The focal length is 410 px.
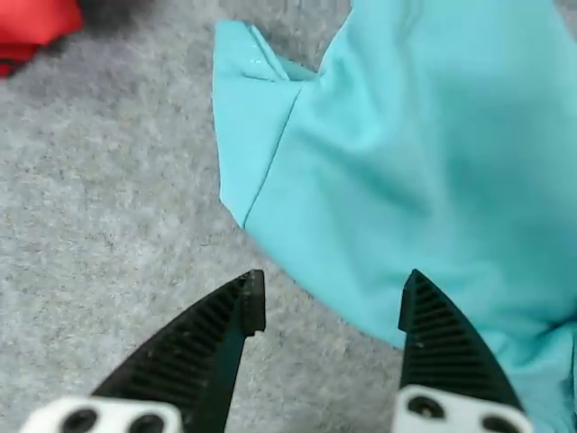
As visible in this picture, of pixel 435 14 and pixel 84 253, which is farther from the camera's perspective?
pixel 84 253

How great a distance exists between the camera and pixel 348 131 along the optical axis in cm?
17.2

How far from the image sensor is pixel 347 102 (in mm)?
171

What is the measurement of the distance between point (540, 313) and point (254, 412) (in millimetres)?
157

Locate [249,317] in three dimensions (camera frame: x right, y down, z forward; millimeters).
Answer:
(-8, 30, 118)

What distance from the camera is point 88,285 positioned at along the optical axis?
0.206 meters

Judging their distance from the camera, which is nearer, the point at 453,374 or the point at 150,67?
the point at 453,374

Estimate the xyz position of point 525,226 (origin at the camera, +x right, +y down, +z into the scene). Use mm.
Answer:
(118, 6, 197)

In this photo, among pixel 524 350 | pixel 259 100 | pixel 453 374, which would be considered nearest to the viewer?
pixel 453 374

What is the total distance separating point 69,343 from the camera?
21.3cm

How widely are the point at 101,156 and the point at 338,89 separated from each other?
11.1 centimetres

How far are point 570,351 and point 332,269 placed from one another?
4.51 inches

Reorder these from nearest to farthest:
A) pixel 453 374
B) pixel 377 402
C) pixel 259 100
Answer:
pixel 453 374 → pixel 259 100 → pixel 377 402

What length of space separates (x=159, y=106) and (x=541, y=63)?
168 millimetres

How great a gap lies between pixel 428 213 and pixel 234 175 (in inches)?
3.61

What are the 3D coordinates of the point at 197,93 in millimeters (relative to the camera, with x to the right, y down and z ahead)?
(-36, -54, 185)

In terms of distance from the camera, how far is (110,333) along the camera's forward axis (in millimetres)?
212

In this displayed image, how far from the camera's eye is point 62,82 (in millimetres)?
183

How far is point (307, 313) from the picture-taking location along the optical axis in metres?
0.212

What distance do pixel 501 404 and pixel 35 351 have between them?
8.65 inches

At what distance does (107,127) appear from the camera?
0.188 metres

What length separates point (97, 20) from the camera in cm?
17.7

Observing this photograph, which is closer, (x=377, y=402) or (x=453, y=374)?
(x=453, y=374)
